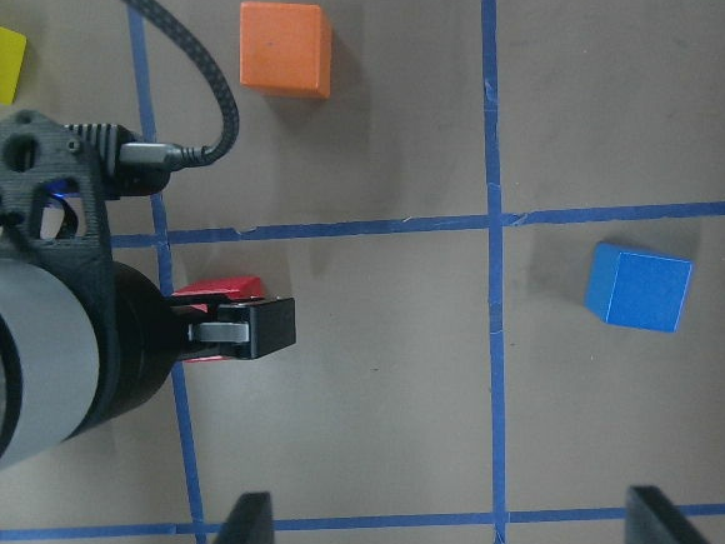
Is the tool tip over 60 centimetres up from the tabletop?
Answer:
No
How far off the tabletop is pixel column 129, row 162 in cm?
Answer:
Around 16.7 centimetres
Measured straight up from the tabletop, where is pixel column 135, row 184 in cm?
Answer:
Around 16.1 centimetres
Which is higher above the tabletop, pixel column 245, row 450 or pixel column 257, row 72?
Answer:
Pixel column 257, row 72
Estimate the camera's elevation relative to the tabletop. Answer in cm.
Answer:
Around 42.6 centimetres
